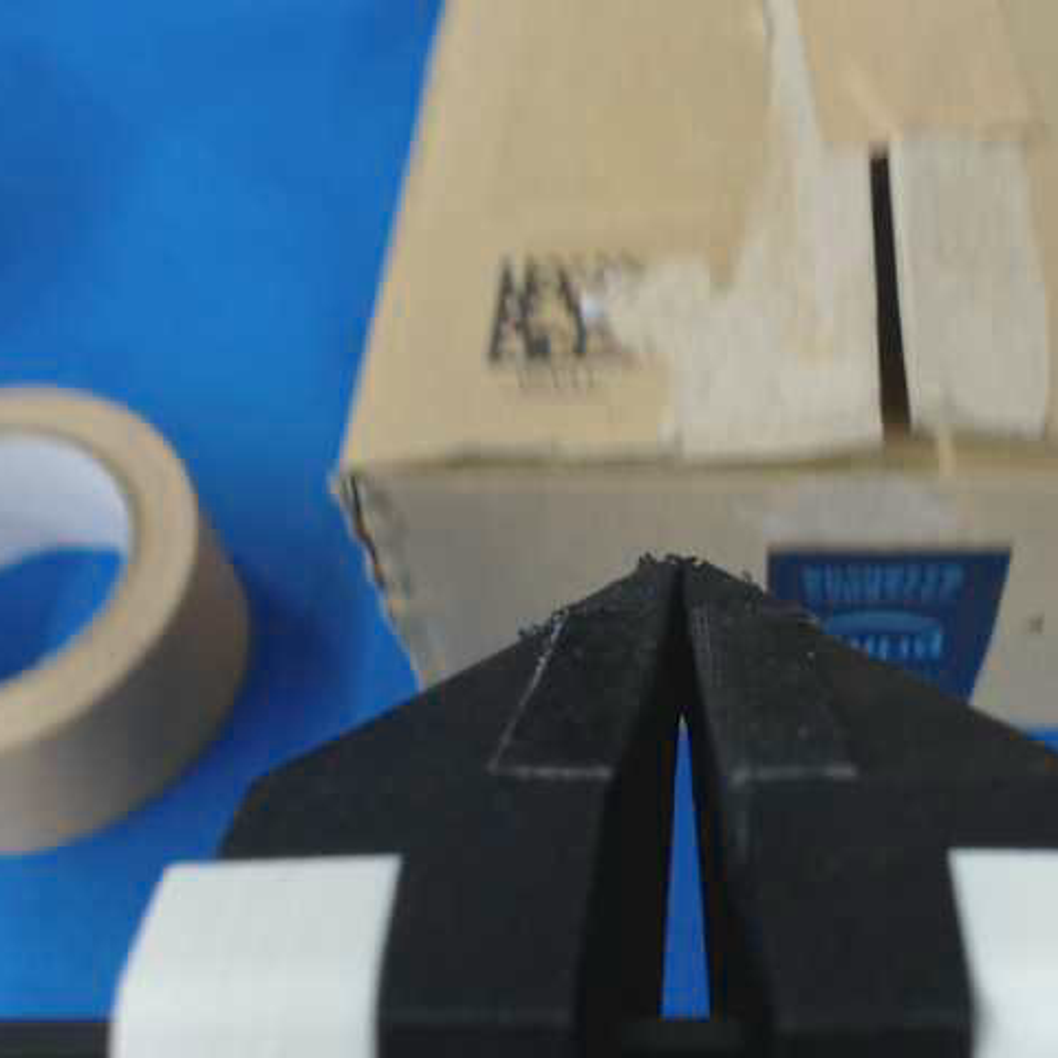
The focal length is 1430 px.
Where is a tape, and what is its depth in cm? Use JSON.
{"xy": [98, 726], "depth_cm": 30.6}
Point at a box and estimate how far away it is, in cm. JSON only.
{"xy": [948, 318], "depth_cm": 28.4}
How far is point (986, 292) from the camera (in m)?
0.288
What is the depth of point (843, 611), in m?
0.304
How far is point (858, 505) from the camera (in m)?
0.275
